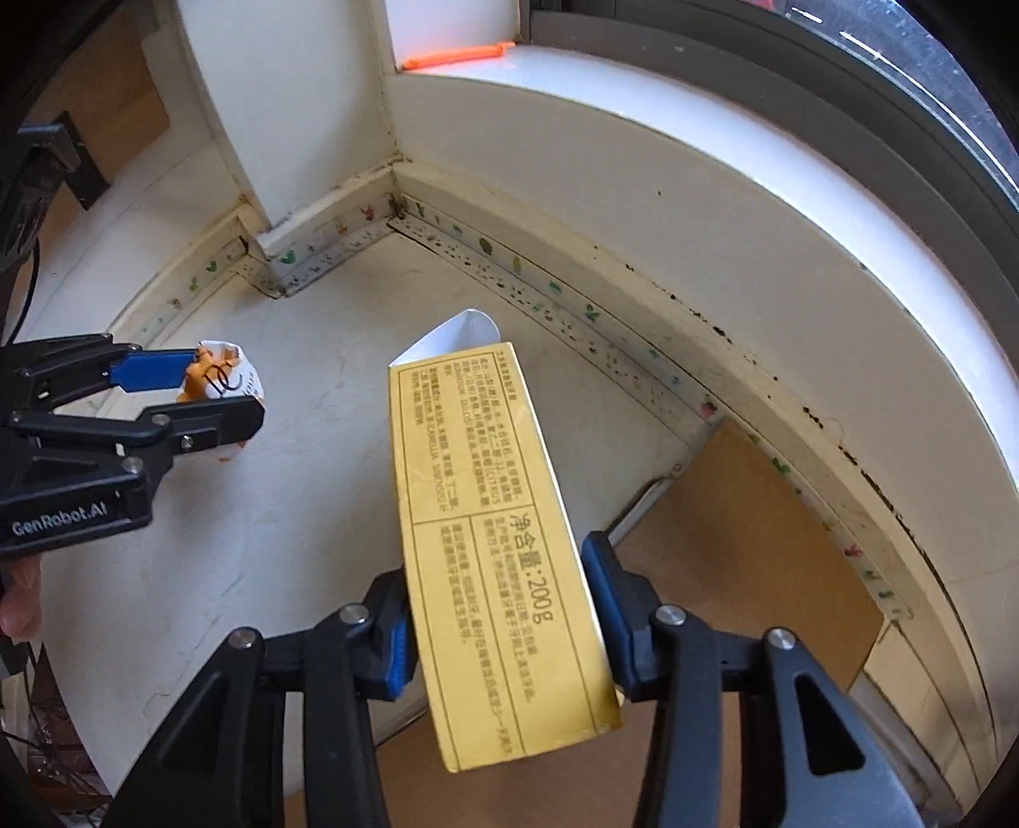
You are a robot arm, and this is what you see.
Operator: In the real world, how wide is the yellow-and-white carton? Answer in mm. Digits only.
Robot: 39
